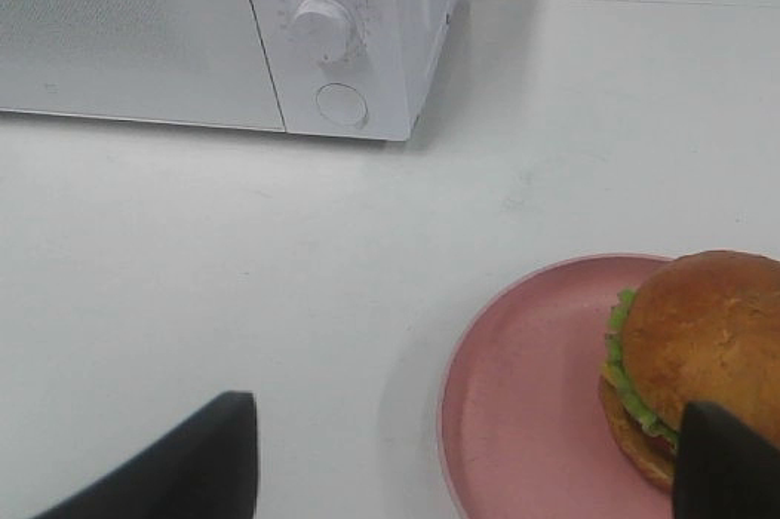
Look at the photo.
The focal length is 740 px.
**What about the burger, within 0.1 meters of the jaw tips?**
No

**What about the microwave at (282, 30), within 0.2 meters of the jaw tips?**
No

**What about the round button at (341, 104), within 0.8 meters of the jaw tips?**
Yes

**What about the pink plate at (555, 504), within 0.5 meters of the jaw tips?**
Yes

